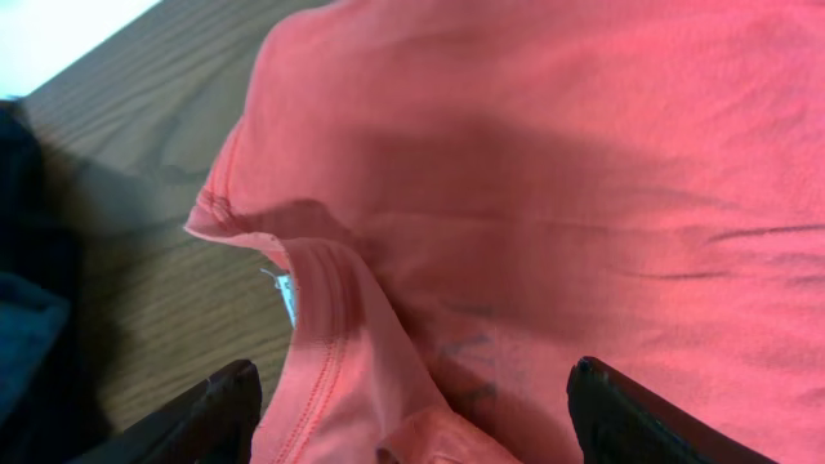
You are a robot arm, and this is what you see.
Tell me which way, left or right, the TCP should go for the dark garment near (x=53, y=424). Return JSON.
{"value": "left"}
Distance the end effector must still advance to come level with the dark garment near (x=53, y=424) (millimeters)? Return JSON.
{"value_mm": 63}
